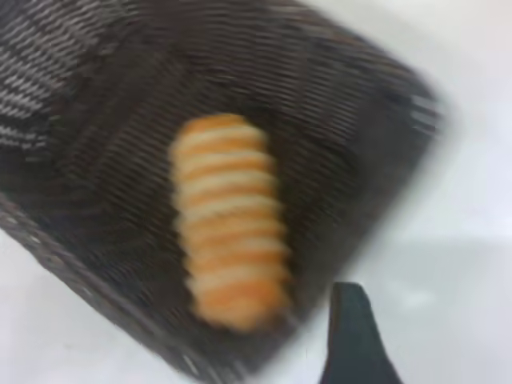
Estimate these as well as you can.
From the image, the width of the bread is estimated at 6.7 centimetres.
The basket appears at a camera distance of 39.8 centimetres.
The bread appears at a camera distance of 28.2 centimetres.
